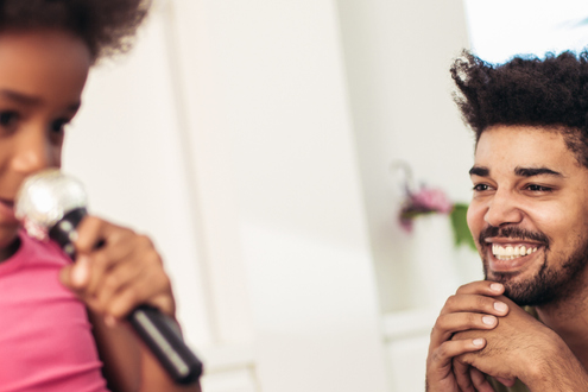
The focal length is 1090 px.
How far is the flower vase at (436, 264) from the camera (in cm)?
313.7
